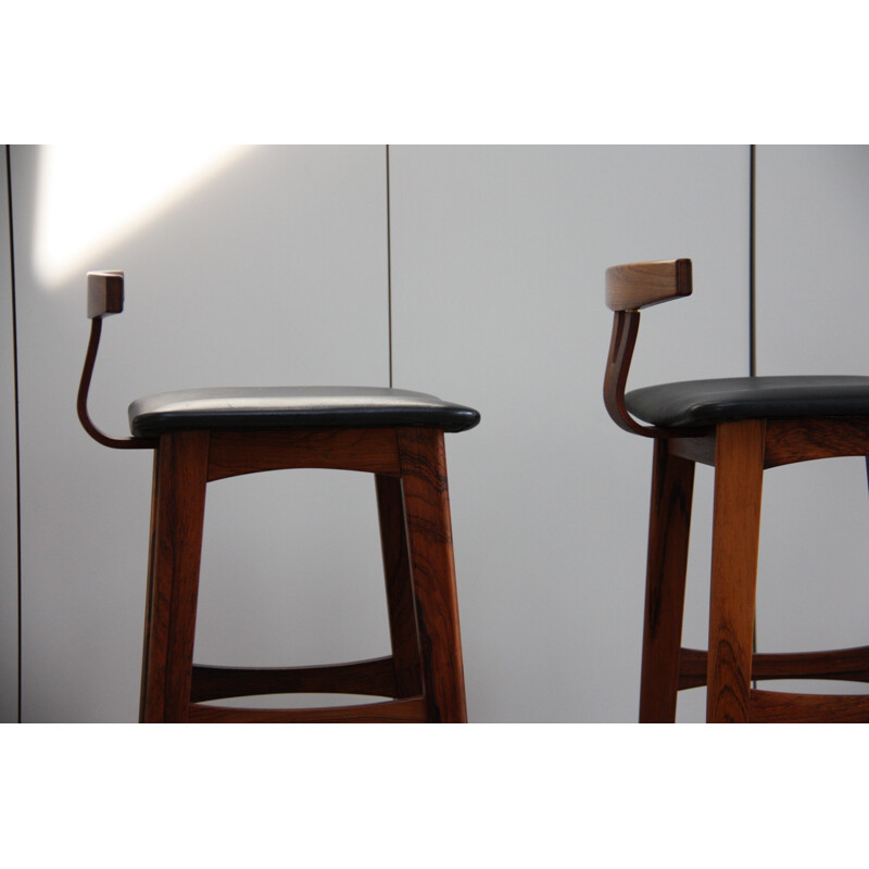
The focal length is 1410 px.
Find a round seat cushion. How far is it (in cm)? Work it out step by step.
Location: (292, 410)
Endpoints: (129, 410), (478, 413)
Size in the image = √((478 − 129)² + (413 − 410)²) = 349 px
Physical size ≈ 39.0 cm
Depth = focal length × physical size ÷ size in the image = 1410 × 39.0 ÷ 349 = 157.6 cm
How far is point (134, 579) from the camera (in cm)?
231.3
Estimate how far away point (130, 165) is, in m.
2.303
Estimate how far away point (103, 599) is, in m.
2.312
